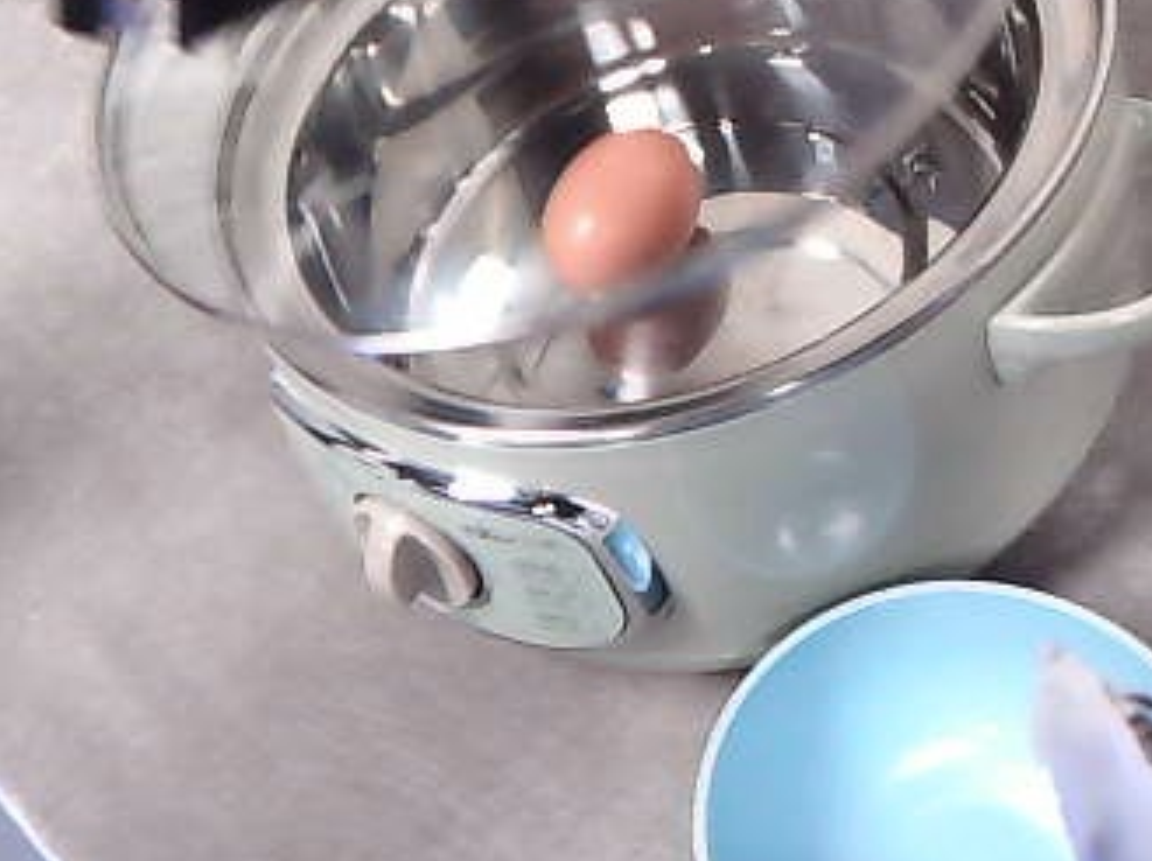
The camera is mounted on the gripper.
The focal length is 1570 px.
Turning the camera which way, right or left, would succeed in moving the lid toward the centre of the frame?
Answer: left
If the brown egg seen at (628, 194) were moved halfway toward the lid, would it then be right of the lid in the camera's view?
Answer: yes
